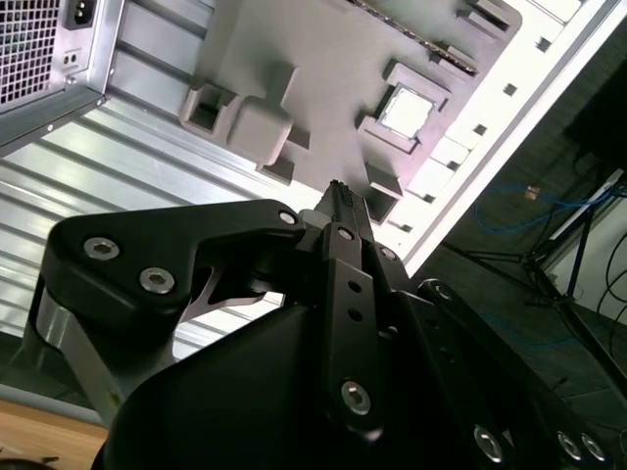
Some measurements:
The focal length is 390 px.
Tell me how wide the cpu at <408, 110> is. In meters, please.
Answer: 0.037
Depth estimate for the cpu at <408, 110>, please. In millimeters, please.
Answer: 325
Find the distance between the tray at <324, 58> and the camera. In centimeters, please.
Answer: 31.7
